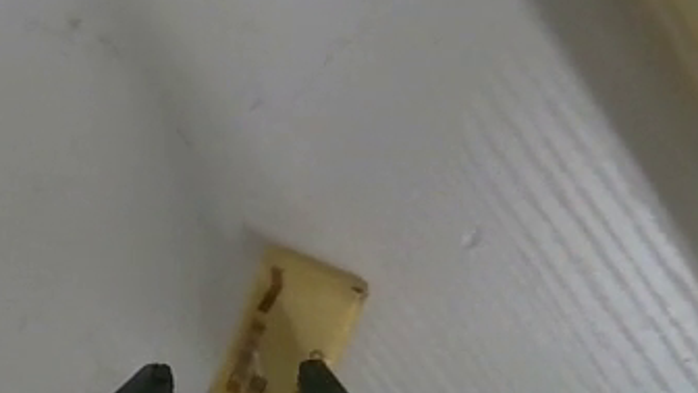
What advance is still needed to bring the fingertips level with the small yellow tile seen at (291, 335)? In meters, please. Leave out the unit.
0.011

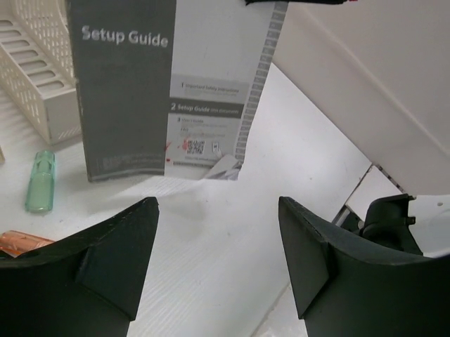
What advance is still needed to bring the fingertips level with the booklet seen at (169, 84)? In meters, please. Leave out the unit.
0.150

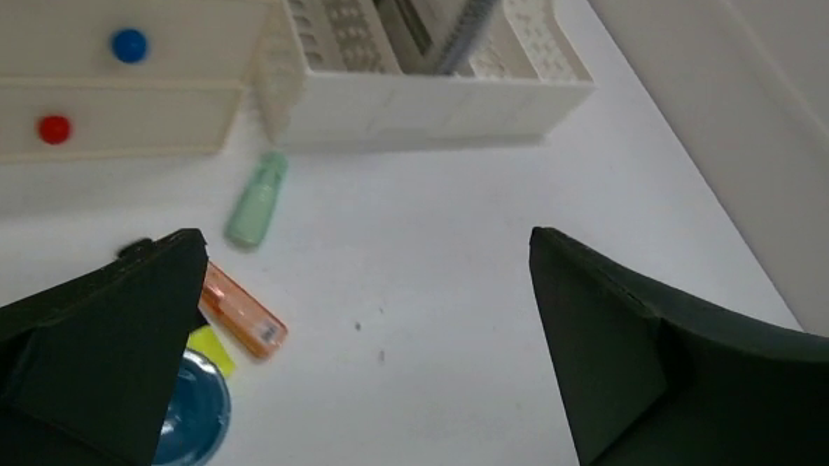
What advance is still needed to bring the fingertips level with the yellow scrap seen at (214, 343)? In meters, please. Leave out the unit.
0.054

